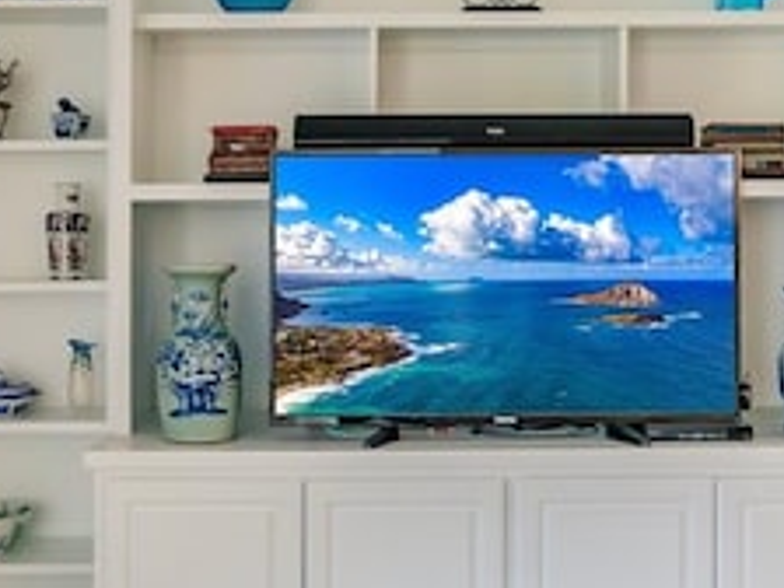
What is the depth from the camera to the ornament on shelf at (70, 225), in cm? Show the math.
Opposite edges: (67, 182), (67, 280)
True size parallel to the image plane ≈ 25.8 cm
Size in pixels = 280 − 182 = 98 px
Focal length ≈ 1290 px
Distance from the camera = focal length × true size ÷ size in pixels = 1290 × 25.8 ÷ 98 = 339.6 cm
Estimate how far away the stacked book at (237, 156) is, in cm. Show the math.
Opposite edges: (208, 152), (276, 152)
True size parallel to the image plane ≈ 17.1 cm
Size in pixels = 276 − 208 = 68 px
Distance from the camera = focal length × true size ÷ size in pixels = 1290 × 17.1 ÷ 68 = 324.4 cm
